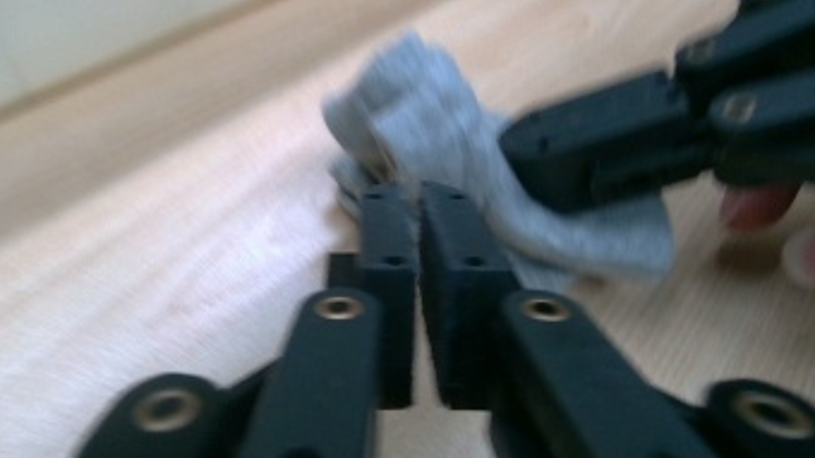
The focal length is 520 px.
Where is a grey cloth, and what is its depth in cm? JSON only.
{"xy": [413, 130], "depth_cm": 10.6}
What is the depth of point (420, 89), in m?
0.110
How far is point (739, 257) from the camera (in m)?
0.155
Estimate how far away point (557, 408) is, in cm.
5.4
